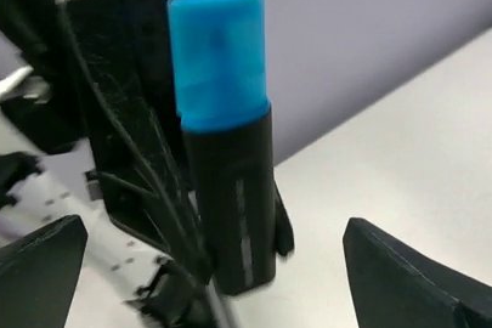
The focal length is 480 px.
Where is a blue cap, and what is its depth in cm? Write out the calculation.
Position in the image: (215, 24)
Endpoints: (172, 63), (264, 56)
Apparent span = √((264 - 172)² + (63 - 56)²) = 92 px
Real span ≈ 2.6 cm
Depth = focal length · real span / apparent span = 480 · 2.6 / 92 = 13.6 cm
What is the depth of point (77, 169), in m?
0.842
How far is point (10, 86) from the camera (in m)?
0.341
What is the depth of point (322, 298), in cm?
64.2
